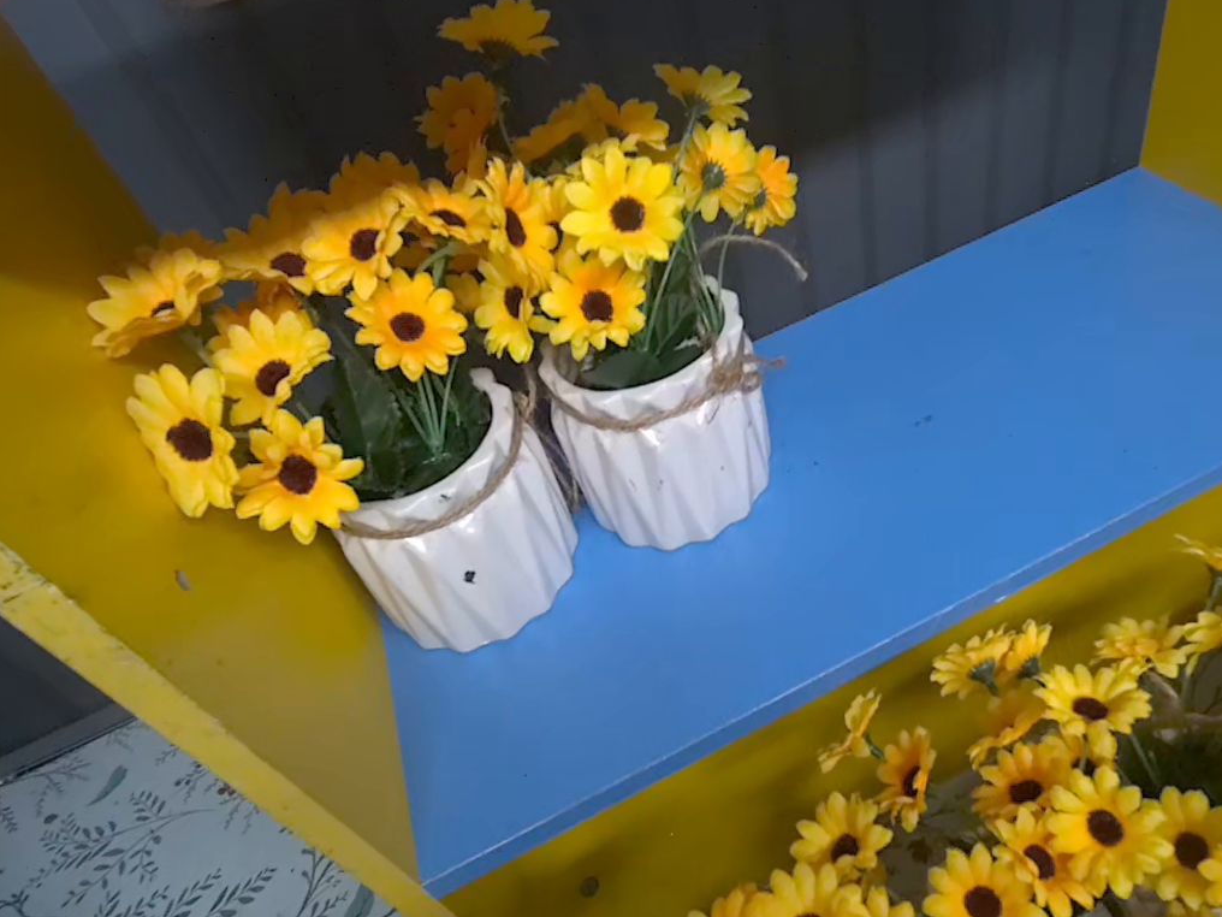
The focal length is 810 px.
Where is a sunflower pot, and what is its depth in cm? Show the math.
Location: (460, 580)
Edge pixels: (394, 623), (544, 452)
Span in the image = sqrt((544 - 394)**2 + (623 - 452)**2) = 227 px
Physical span ~ 9.0 cm
Distance from the camera = focal length * physical span / span in the image = 810 * 9.0 / 227 = 32.1 cm
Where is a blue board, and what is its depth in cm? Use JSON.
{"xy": [1069, 374], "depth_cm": 38.1}
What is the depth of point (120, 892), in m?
0.473
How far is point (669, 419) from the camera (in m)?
0.313
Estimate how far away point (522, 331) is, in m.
0.284
